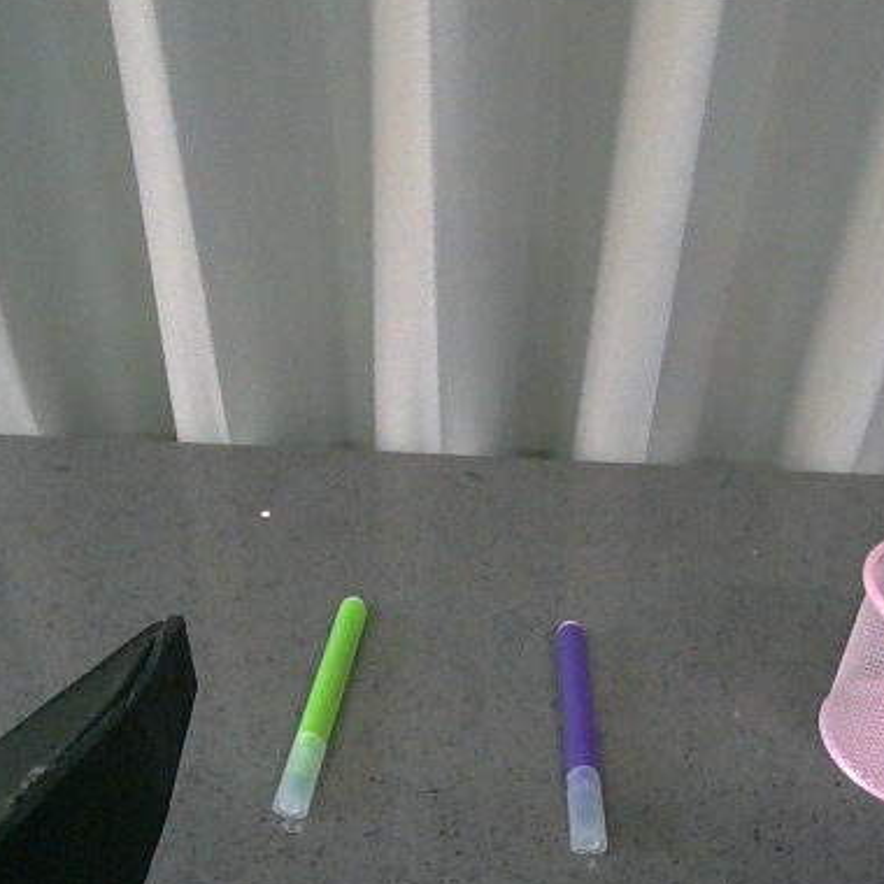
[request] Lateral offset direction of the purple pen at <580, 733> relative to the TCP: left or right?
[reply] right
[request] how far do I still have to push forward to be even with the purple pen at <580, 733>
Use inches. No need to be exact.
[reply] 9 inches from the fingertips.
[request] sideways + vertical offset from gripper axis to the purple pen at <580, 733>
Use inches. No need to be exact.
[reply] Move 2 inches to the right and 10 inches down.
